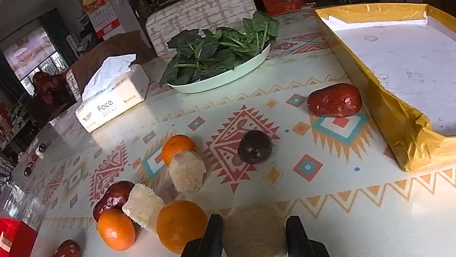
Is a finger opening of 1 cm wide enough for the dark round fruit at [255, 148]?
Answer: nope
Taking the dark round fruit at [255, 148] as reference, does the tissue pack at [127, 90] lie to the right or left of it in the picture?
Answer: left
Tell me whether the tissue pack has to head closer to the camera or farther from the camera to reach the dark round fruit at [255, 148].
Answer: closer
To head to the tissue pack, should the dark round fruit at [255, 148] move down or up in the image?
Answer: up
